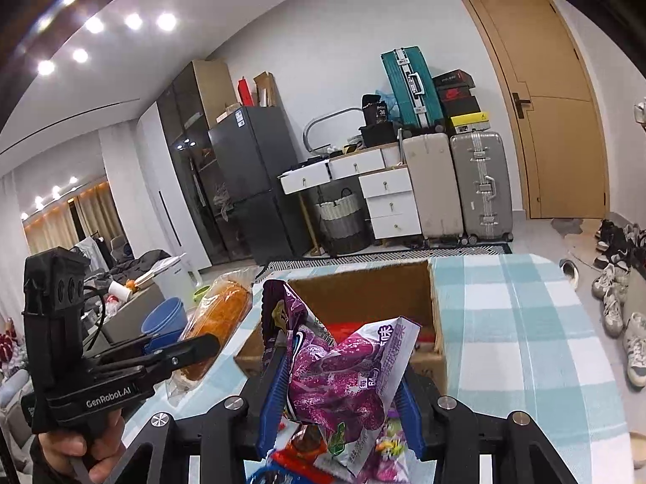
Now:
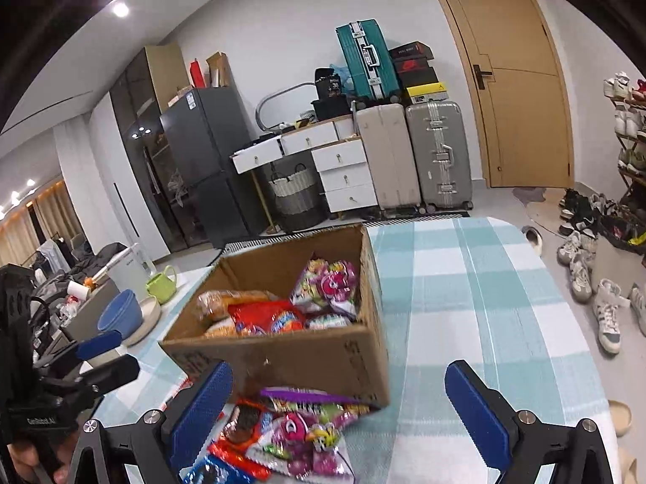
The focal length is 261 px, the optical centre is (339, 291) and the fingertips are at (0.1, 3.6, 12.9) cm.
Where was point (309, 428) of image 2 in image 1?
[378, 439]
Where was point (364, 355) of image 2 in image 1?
[436, 381]
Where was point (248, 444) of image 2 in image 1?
[315, 453]
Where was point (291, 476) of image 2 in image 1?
[352, 483]
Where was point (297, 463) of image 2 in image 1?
[360, 471]
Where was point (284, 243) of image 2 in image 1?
[351, 273]
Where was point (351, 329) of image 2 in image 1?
[426, 357]
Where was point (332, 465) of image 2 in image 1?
[392, 473]
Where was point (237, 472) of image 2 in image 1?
[299, 479]
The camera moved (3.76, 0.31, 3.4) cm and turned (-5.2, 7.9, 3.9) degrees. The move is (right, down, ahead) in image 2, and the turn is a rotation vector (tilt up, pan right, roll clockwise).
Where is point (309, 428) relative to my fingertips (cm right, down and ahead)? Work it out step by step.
Same point in image 1: (378, 439)
Lens distortion: too large to triangulate
Depth ≈ 19.2 cm
Right of the camera ≈ -2.4 cm
Down from the camera ≈ 11.2 cm
From the fingertips = (right, down, depth) − fingertips = (-2.4, 11.2, 19.2) − (0.1, 3.6, 12.9) = (-2.5, 7.6, 6.3) cm
Is that point where the fingertips would close? no
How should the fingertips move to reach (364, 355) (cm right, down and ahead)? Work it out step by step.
Same point in image 1: (436, 381)
Lens distortion: too large to triangulate
Depth ≈ 18.1 cm
Right of the camera ≈ 1.8 cm
Down from the camera ≈ 4.6 cm
From the fingertips = (right, down, depth) − fingertips = (1.8, 4.6, 18.1) − (0.1, 3.6, 12.9) = (1.7, 1.0, 5.2) cm
Is that point where the fingertips would close? no
